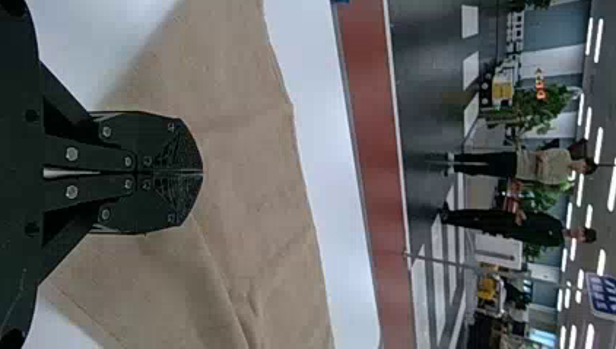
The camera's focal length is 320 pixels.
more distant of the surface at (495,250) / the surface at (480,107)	the surface at (480,107)
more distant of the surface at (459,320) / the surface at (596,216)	the surface at (596,216)
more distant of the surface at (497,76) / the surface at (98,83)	the surface at (497,76)
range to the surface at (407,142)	342 centimetres
